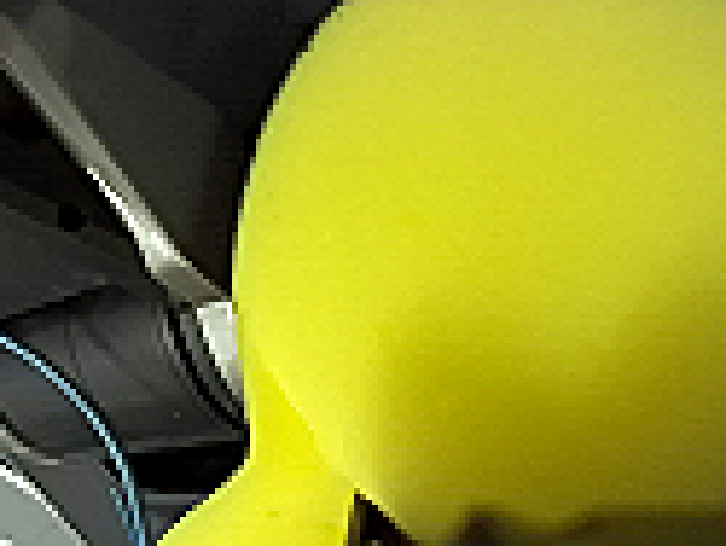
Pixel 66,142 is how far from the camera, in mm? Roughly is fine.

151 millimetres

Which one is closer to the lens, pixel 101,113 or pixel 229,188, in this image?

pixel 101,113

What distance separates pixel 119,316 from the camera, in mm? Roughly is fine.

194 millimetres

